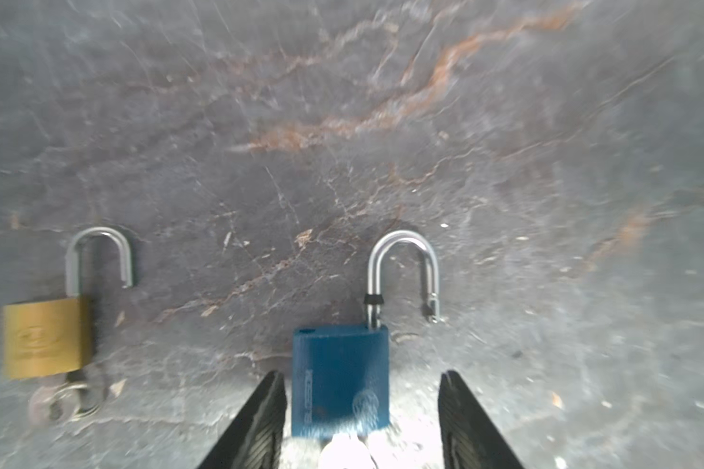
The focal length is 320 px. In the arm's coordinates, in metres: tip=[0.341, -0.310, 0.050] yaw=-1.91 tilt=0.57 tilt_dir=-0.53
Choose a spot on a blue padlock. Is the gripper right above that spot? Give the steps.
Blue padlock: at (342, 353)
Going straight down, the gripper lands at: (347, 360)
Gap right in the picture ≈ -0.002 m
Gap up in the picture ≈ 0.002 m
Picture right, in the arm's axes = (cos(yaw), sin(yaw)) = (cos(-1.91), sin(-1.91)) = (-0.333, -0.943)
Picture up, in the arm's axes = (-sin(yaw), cos(yaw)) = (0.943, -0.333)
Move = gap right · picture right + gap up · picture up = -0.002 · (-0.333, -0.943) + 0.002 · (0.943, -0.333) = (0.003, 0.001) m
Goal = tip + move = (0.341, -0.310) + (0.003, 0.001) = (0.344, -0.309) m
Length of the move = √(0.003² + 0.001²) = 0.003 m
Lined up (within 0.02 m)? 0.003 < 0.02, so yes
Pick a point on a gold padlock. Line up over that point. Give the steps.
Gold padlock: at (46, 329)
Going straight down, the gripper lands at: (347, 360)
Gap right in the picture ≈ -0.107 m
Gap up in the picture ≈ 0.013 m
Picture right, in the arm's axes = (cos(yaw), sin(yaw)) = (cos(-1.91), sin(-1.91)) = (-0.333, -0.943)
Picture up, in the arm's axes = (-sin(yaw), cos(yaw)) = (0.943, -0.333)
Move = gap right · picture right + gap up · picture up = -0.107 · (-0.333, -0.943) + 0.013 · (0.943, -0.333) = (0.048, 0.097) m
Goal = tip + move = (0.341, -0.310) + (0.048, 0.097) = (0.389, -0.213) m
Length of the move = √(0.048² + 0.097²) = 0.108 m
Already lined up (within 0.02 m)? 0.108 ≥ 0.02, so no
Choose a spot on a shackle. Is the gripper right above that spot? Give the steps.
Shackle: at (402, 235)
Going straight down, the gripper lands at: (347, 360)
Gap right in the picture ≈ 0.025 m
Gap up in the picture ≈ 0.044 m
Picture right, in the arm's axes = (cos(yaw), sin(yaw)) = (cos(-1.91), sin(-1.91)) = (-0.333, -0.943)
Picture up, in the arm's axes = (-sin(yaw), cos(yaw)) = (0.943, -0.333)
Move = gap right · picture right + gap up · picture up = 0.025 · (-0.333, -0.943) + 0.044 · (0.943, -0.333) = (0.033, -0.038) m
Goal = tip + move = (0.341, -0.310) + (0.033, -0.038) = (0.374, -0.348) m
Length of the move = √(0.033² + (-0.038)²) = 0.050 m
Lined up (within 0.02 m)? 0.050 ≥ 0.02, so no
